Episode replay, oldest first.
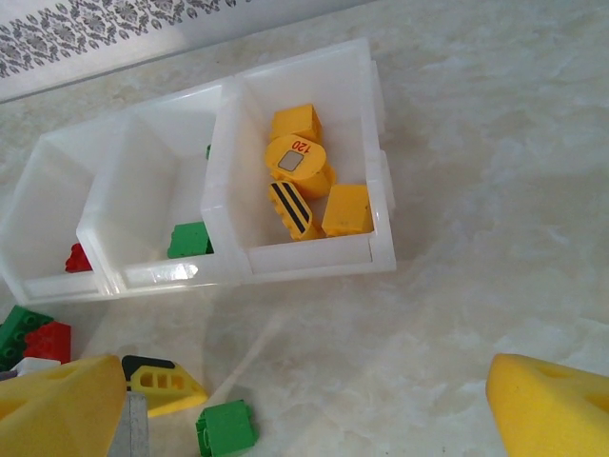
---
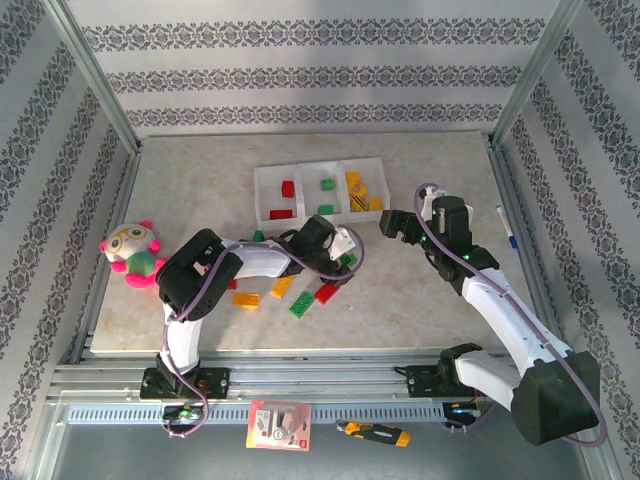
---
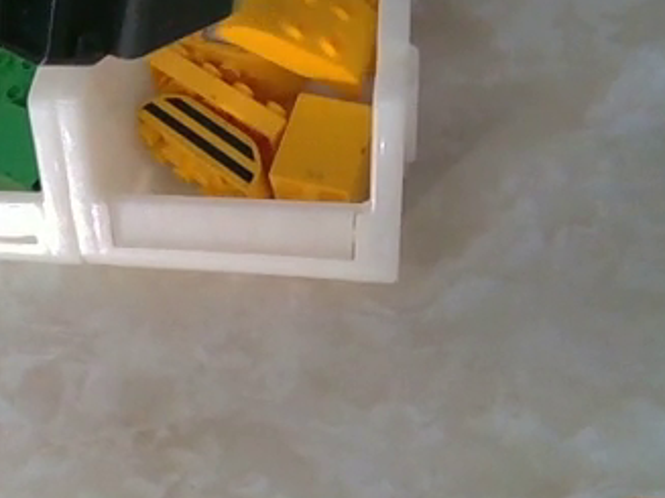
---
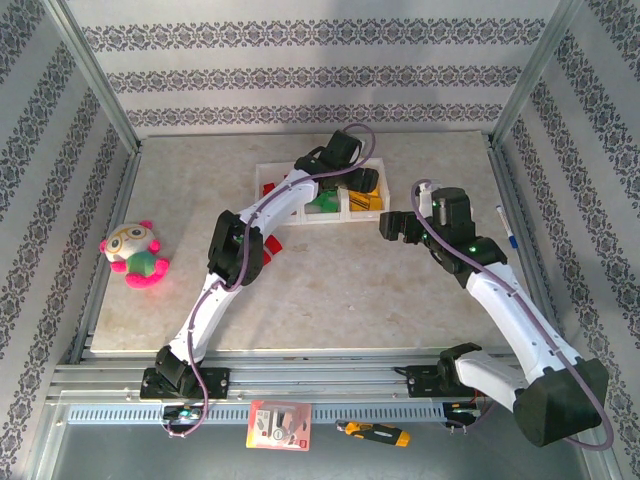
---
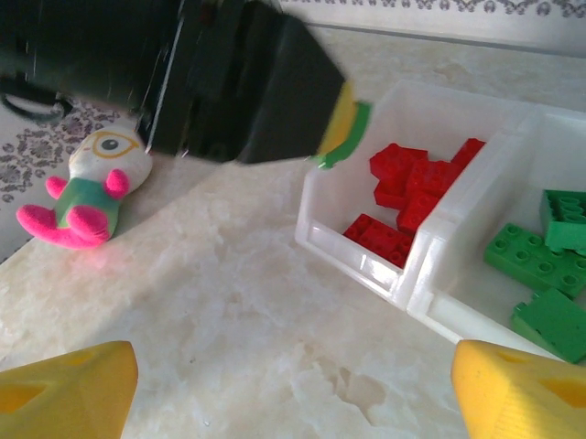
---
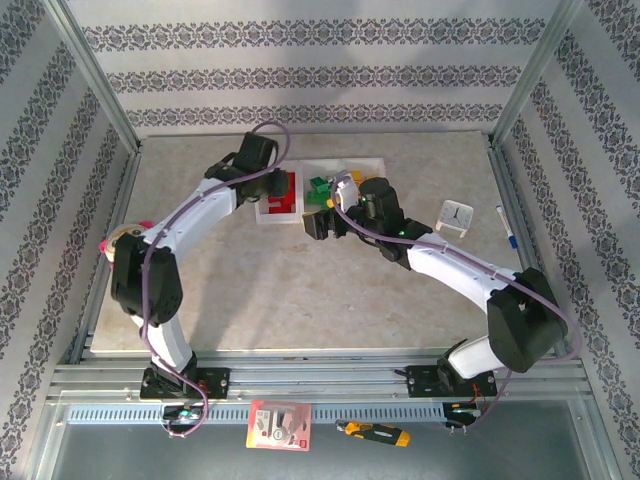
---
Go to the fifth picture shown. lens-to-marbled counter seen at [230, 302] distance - 36cm
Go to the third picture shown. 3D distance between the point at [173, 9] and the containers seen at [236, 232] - 11cm
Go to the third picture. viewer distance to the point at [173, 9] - 20cm
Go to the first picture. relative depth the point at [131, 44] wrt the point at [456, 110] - 22cm
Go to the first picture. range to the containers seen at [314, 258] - 27cm
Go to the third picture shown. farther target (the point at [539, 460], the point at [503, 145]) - the point at [503, 145]
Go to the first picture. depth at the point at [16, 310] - 36cm
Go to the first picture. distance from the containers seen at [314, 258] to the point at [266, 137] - 15cm
